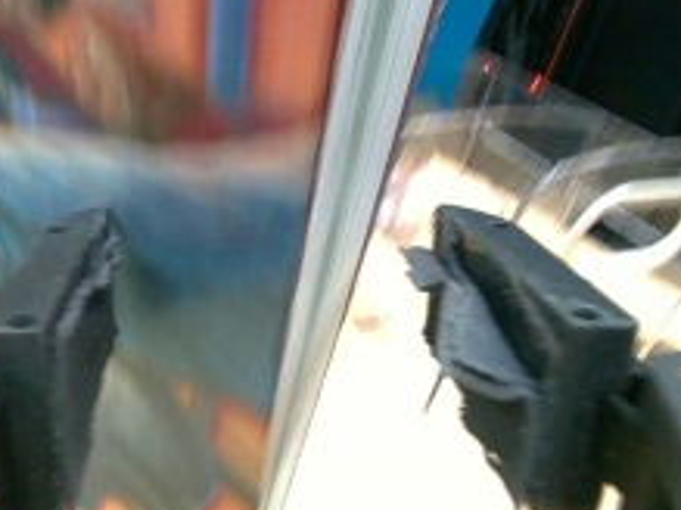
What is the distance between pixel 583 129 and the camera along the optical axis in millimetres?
385

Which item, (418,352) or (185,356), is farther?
(418,352)

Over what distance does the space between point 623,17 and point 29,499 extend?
201.1 cm

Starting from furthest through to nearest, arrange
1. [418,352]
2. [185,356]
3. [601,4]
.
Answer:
[601,4] → [418,352] → [185,356]

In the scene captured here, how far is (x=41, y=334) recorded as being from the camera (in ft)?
0.214

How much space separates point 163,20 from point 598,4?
206.1 cm

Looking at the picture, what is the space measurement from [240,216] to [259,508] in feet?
0.216

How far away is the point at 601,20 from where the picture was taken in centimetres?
191.2

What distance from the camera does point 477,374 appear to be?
3.32 inches

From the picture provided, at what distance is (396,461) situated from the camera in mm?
311

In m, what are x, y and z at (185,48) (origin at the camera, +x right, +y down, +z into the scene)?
(-0.023, -0.031, 0.098)

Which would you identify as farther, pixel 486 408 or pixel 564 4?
pixel 564 4

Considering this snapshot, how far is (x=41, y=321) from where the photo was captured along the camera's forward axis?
67 millimetres

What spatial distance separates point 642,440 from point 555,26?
216.8 centimetres

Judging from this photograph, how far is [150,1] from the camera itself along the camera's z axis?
9.7 centimetres

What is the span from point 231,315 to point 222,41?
4.7cm

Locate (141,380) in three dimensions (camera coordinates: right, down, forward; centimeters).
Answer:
(-4.1, 2.6, 13.7)

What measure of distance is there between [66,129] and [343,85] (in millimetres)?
55

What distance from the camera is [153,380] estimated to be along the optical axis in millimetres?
135

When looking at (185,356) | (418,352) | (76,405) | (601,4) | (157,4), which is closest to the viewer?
(76,405)

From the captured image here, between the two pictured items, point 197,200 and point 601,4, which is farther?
point 601,4

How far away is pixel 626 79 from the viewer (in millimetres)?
1814

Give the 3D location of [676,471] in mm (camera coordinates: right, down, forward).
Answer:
(28, 18, 65)
